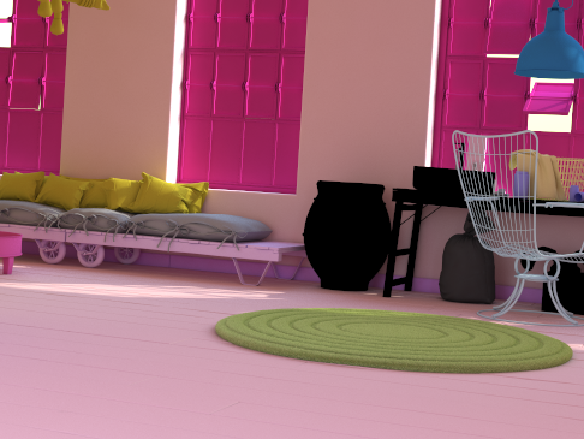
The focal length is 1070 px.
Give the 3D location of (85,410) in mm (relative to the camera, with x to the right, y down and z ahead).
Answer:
(-702, 651, 3666)

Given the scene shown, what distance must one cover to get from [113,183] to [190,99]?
1089 mm

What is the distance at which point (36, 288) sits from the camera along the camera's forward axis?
23.6ft

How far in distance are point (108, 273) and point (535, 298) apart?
3.34m

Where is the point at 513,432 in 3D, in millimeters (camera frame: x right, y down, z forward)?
(773, 741, 3703)

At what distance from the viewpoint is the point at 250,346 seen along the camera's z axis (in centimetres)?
518

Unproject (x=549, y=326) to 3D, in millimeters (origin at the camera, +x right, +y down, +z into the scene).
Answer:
(1650, 684, 6781)

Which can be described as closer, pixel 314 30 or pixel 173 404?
pixel 173 404

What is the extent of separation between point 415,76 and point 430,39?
0.32 metres

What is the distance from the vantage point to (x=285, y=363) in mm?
4823

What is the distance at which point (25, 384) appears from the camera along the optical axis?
13.2 ft

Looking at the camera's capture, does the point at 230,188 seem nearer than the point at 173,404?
No

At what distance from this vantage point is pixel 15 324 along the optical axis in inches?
217

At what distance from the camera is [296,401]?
402 centimetres

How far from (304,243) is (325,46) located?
1701 millimetres

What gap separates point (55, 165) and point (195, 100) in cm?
155

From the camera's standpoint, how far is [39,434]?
3300mm

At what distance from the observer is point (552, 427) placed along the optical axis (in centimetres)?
382

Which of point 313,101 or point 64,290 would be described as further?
point 313,101

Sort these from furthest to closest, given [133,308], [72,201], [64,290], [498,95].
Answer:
1. [72,201]
2. [498,95]
3. [64,290]
4. [133,308]

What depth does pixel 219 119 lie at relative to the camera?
941 centimetres

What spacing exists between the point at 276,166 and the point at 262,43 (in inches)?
42.4

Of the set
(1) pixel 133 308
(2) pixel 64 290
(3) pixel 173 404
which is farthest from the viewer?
(2) pixel 64 290
